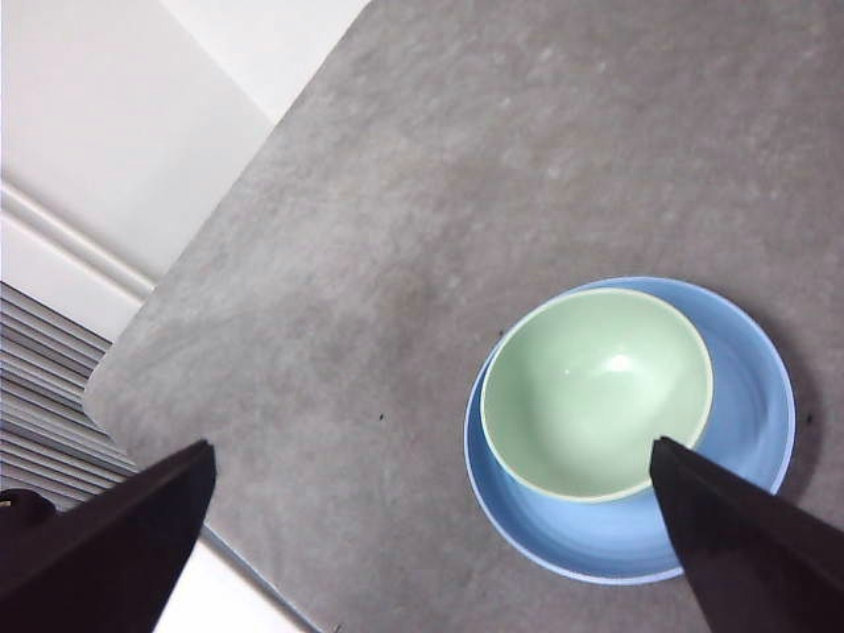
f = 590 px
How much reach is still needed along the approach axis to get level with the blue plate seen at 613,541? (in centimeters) 17.4 cm
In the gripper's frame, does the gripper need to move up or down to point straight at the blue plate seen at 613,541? Down
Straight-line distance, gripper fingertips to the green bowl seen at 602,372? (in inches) 12.1 in
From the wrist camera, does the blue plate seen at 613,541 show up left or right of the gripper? Right
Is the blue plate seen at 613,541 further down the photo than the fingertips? Yes
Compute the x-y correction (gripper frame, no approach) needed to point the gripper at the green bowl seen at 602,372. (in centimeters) Right 11.6 cm / down 11.3 cm
